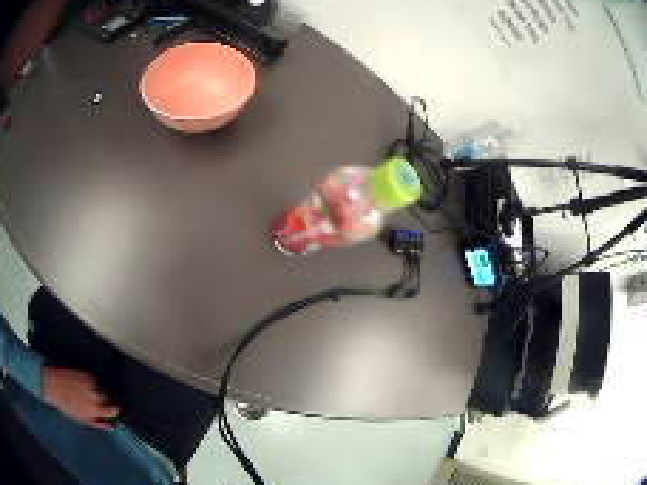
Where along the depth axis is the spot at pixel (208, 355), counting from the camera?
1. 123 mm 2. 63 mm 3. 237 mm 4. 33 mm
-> 3.
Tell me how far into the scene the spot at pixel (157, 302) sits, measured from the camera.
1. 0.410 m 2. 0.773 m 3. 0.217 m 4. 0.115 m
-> 3.
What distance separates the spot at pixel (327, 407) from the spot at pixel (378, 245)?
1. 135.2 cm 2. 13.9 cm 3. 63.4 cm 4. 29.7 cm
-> 4.
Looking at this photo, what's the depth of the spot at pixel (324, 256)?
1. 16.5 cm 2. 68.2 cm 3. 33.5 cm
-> 3.
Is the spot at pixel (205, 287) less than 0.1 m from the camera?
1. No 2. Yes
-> 1.
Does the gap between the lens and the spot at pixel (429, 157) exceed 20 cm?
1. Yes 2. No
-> 1.
